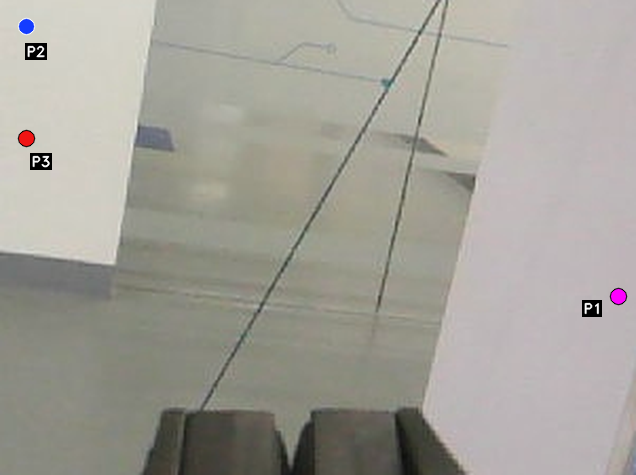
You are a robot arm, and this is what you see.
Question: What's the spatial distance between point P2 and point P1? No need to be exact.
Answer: About 2.2 metres

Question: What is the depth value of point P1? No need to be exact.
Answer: About 1.2 metres

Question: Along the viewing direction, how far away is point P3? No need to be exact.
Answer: About 3.0 metres

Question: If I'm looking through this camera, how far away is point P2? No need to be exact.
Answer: About 3.0 metres

